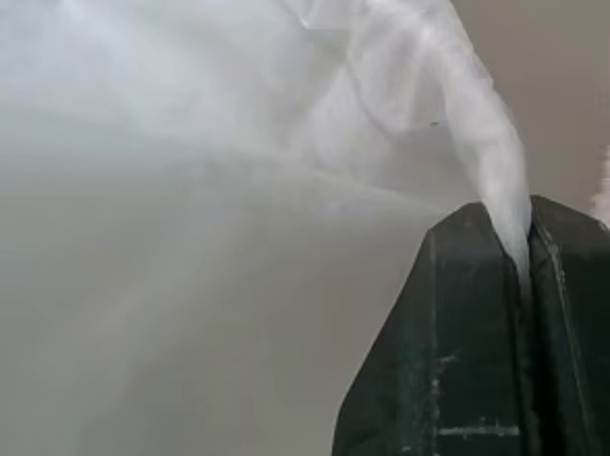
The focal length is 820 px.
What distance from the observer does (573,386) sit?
61 millimetres

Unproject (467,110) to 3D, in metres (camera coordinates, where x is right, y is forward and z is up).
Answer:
(0.019, 0.094, 0.014)

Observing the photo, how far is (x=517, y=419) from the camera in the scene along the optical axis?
5.9 cm

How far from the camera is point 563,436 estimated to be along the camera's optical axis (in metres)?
0.060

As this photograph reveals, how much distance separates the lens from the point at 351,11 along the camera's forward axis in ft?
0.339

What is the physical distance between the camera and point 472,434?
0.058 meters

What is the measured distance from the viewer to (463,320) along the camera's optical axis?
0.067 meters

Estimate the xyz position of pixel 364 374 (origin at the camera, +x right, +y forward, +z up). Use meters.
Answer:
(0.005, 0.068, -0.012)

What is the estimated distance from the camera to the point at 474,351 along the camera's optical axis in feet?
0.209

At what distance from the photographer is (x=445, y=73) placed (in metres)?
0.097

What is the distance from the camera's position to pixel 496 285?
70mm

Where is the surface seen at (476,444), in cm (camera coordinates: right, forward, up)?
(1.2, 5.8, -1.5)
